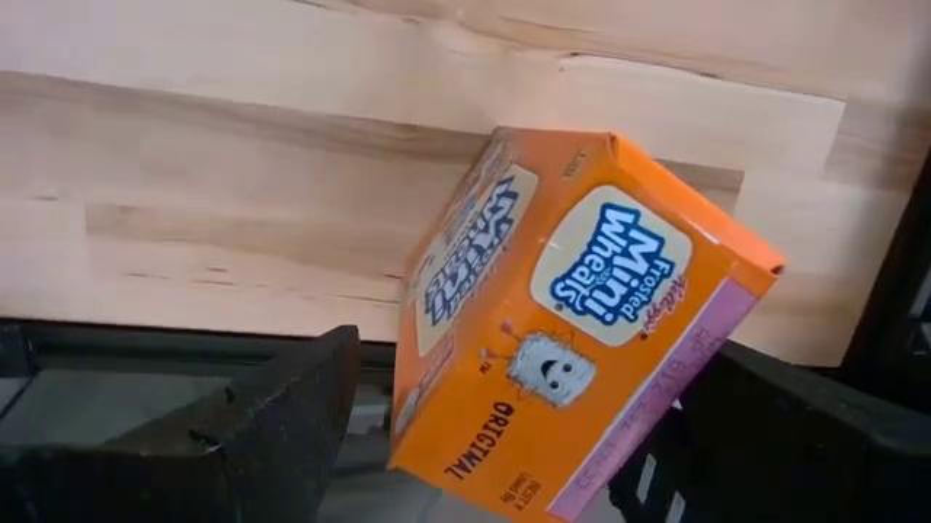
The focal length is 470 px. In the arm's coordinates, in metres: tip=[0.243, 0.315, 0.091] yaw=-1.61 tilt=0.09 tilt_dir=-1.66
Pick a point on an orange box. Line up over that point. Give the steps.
Orange box: pixel (586, 278)
Where the gripper would land: (520, 341)
Error right in the picture ≈ 0.006 m
Error up in the picture ≈ 0.025 m
Picture right, in the arm's axes = (cos(yaw), sin(yaw)) = (cos(-1.61), sin(-1.61)) = (-0.039, -0.999)
Picture up, in the arm's axes = (-sin(yaw), cos(yaw)) = (0.999, -0.039)
Move = error right × picture right + error up × picture up = 0.006 × (-0.039, -0.999) + 0.025 × (0.999, -0.039) = (0.025, -0.007) m
Target = tip + move = (0.243, 0.315) + (0.025, -0.007) = (0.268, 0.308) m
Length of the move = √(0.025² + (-0.007)²) = 0.026 m
Lined up already (within 0.02 m)? 0.026 ≥ 0.02, so no
